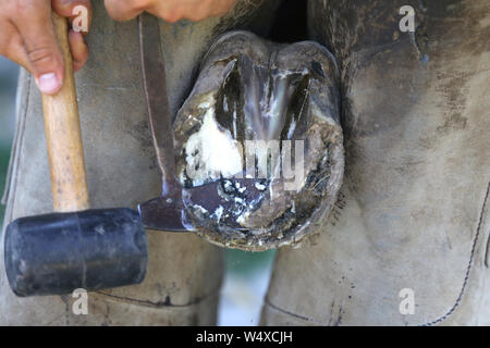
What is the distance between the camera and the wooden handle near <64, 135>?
74.3 cm.
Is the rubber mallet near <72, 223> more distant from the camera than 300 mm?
Yes.
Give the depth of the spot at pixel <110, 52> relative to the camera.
78.7 cm.
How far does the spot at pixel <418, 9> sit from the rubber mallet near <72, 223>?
29.3 cm.
